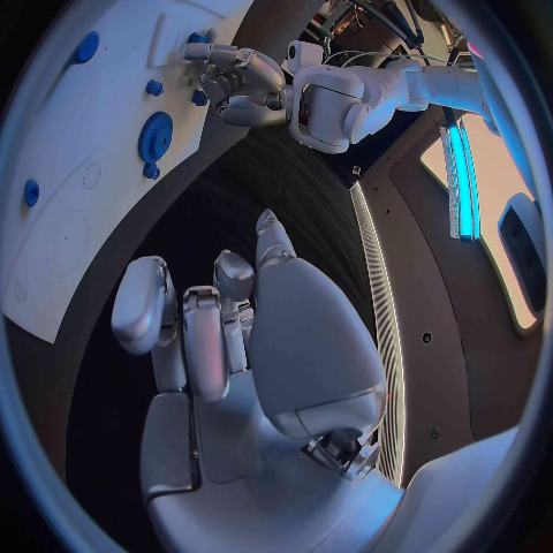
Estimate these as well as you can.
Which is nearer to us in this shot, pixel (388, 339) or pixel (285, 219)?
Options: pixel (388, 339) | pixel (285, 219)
pixel (285, 219)
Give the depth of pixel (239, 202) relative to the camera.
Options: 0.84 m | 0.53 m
0.84 m
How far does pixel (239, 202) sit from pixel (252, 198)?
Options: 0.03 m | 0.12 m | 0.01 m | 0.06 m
0.12 m
